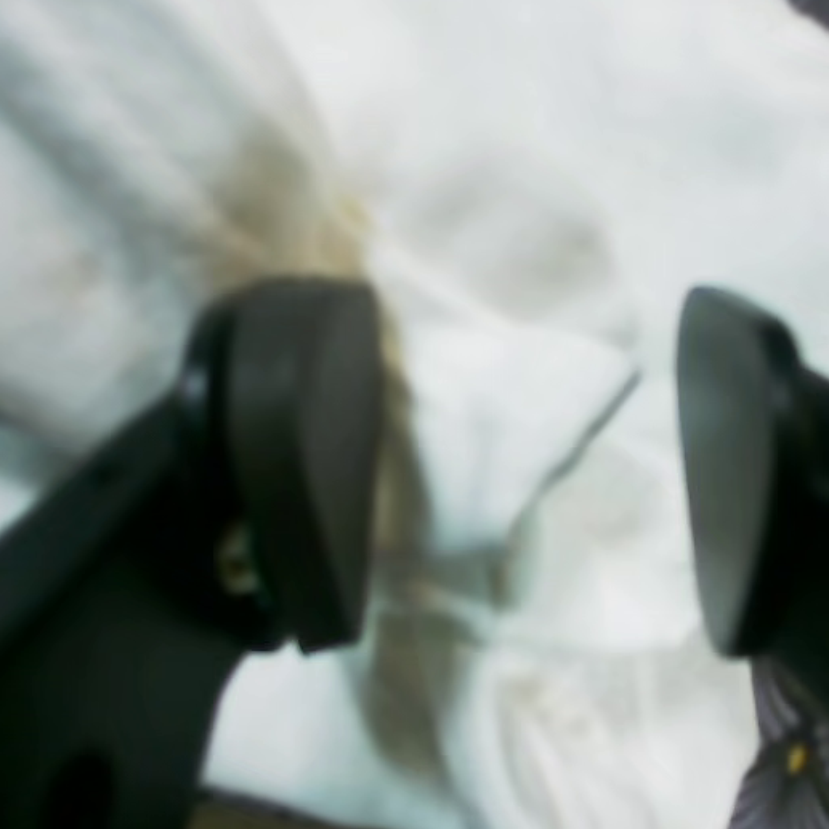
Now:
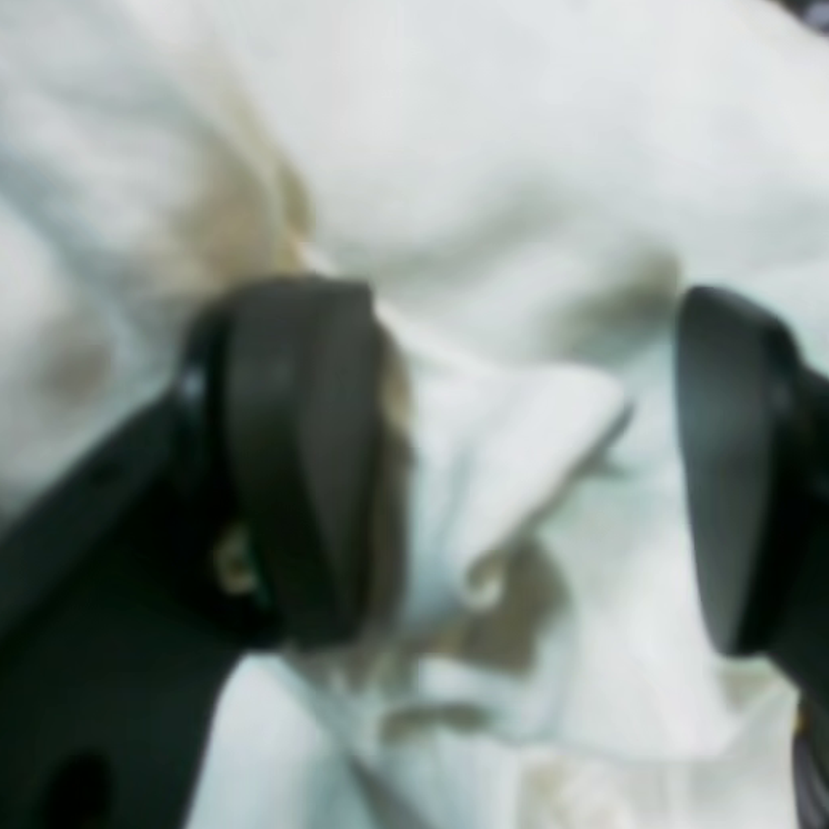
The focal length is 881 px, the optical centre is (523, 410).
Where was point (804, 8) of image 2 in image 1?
out of view
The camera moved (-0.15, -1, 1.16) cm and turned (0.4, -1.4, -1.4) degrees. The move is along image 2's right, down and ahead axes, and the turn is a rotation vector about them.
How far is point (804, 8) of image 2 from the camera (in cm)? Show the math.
Match in image 1: out of view, so can't triangulate
Depth ≈ 12.9 cm
